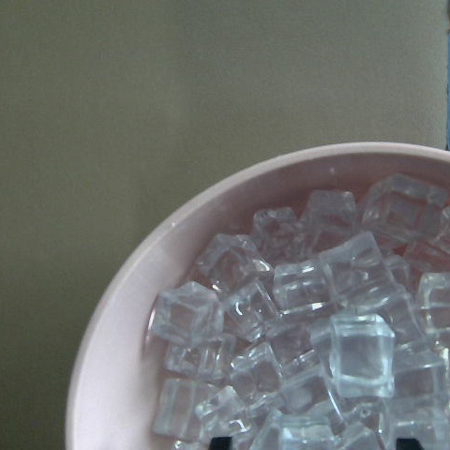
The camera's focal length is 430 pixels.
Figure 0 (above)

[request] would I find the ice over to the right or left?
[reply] right
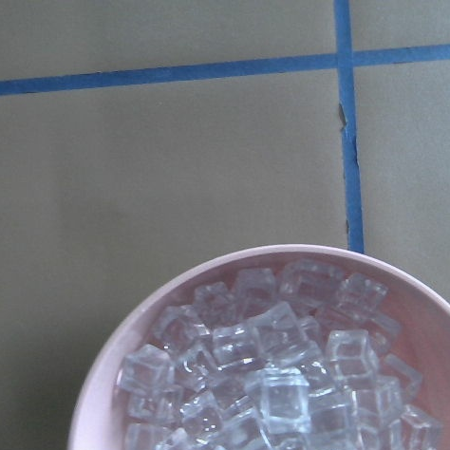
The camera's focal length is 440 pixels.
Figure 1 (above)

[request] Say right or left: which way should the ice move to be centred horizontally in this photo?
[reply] right
